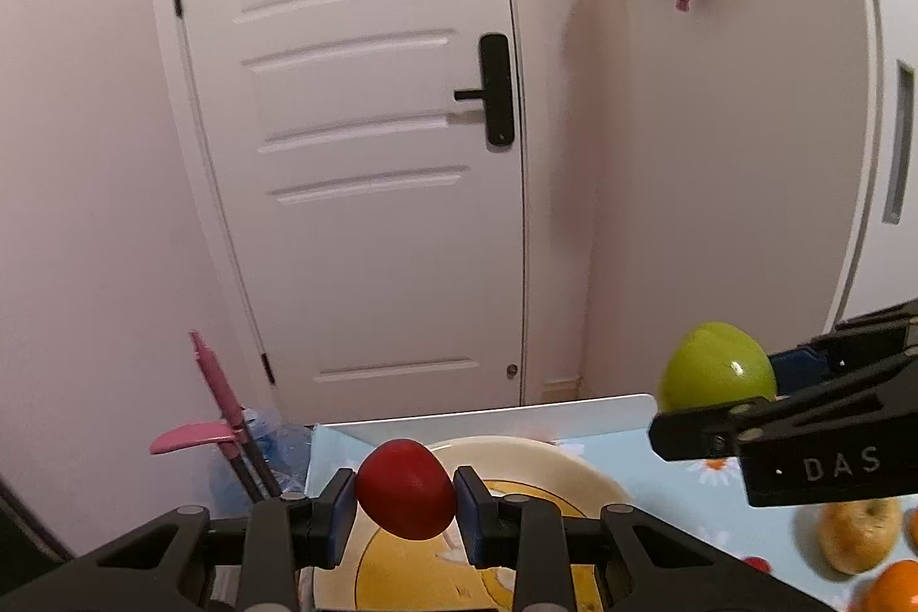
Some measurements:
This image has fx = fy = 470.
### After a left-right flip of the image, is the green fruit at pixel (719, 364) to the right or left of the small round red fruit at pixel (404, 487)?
left

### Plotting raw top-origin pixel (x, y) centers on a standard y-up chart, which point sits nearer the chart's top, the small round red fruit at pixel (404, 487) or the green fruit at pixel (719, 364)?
the small round red fruit

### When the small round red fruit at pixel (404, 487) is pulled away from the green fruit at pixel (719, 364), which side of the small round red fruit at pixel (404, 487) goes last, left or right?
right

